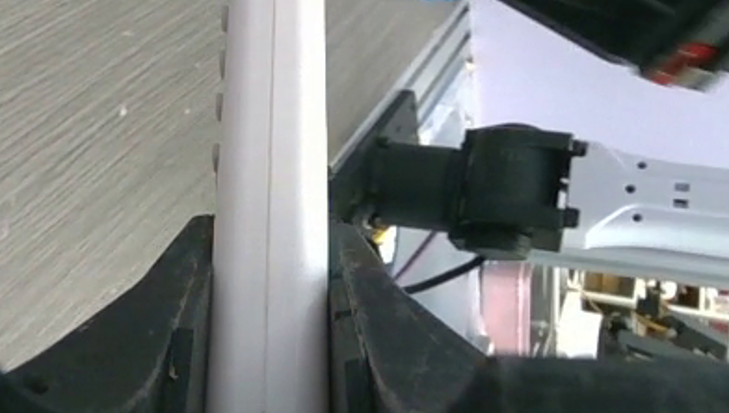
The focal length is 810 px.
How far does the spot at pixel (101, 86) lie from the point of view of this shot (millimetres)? 319 millimetres
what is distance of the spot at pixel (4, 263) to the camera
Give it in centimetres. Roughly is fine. 28 centimetres
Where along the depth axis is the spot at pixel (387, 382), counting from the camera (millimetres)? 75 millimetres
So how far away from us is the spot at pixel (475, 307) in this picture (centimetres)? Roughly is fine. 98 centimetres
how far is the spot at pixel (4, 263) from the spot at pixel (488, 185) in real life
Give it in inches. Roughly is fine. 13 inches
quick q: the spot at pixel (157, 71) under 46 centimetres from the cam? Yep
